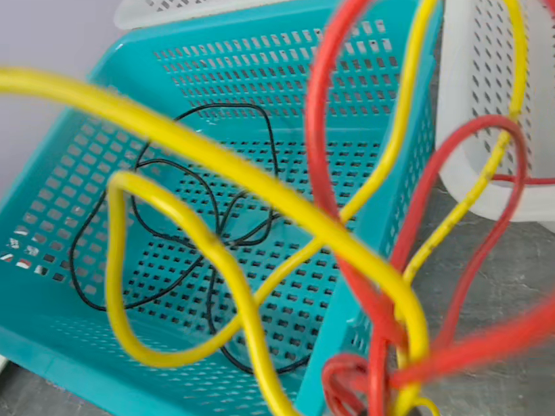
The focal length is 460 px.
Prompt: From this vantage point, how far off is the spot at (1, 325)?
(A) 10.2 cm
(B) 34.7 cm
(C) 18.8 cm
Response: B

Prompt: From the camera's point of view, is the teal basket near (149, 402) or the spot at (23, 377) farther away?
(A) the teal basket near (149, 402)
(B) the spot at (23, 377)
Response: B

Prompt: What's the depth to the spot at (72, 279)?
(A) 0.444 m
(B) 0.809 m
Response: A

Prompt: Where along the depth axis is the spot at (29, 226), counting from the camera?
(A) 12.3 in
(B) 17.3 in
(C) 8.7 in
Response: B

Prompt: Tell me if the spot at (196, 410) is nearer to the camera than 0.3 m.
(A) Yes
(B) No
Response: A

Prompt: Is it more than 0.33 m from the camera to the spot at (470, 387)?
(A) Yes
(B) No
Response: B

